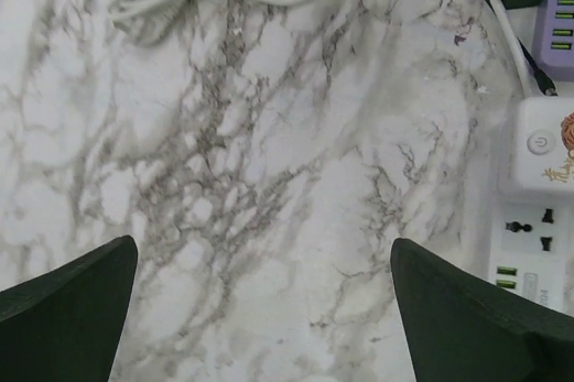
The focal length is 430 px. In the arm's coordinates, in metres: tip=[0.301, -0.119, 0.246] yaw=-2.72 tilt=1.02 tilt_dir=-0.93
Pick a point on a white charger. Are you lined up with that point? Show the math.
White charger: pixel (561, 155)
Spot straight below the gripper: (366, 243)
Error right in the image ≈ 0.125 m
Error up in the image ≈ 0.050 m
Image right, in the arm's axes = (cos(yaw), sin(yaw)) = (cos(-2.72), sin(-2.72)) = (-0.912, -0.409)
Image up, in the arm's axes = (-sin(yaw), cos(yaw)) = (0.409, -0.912)
Move = error right × image right + error up × image up = 0.125 × (-0.912, -0.409) + 0.050 × (0.409, -0.912) = (-0.094, -0.097) m
Goal = tip + move = (0.301, -0.119) + (-0.094, -0.097) = (0.207, -0.216) m
Distance to move = √((-0.094)² + (-0.097)²) = 0.135 m
Lined up (within 0.02 m)? 0.135 ≥ 0.02, so no
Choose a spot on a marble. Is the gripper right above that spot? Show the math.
Marble: pixel (264, 148)
Spot straight below the gripper: (366, 243)
Error right in the image ≈ -0.088 m
Error up in the image ≈ 0.087 m
Image right, in the arm's axes = (cos(yaw), sin(yaw)) = (cos(-2.72), sin(-2.72)) = (-0.912, -0.409)
Image up, in the arm's axes = (-sin(yaw), cos(yaw)) = (0.409, -0.912)
Move = error right × image right + error up × image up = -0.088 × (-0.912, -0.409) + 0.087 × (0.409, -0.912) = (0.116, -0.043) m
Goal = tip + move = (0.301, -0.119) + (0.116, -0.043) = (0.417, -0.162) m
Distance to move = √(0.116² + (-0.043)²) = 0.124 m
Lined up (within 0.02 m)? 0.124 ≥ 0.02, so no
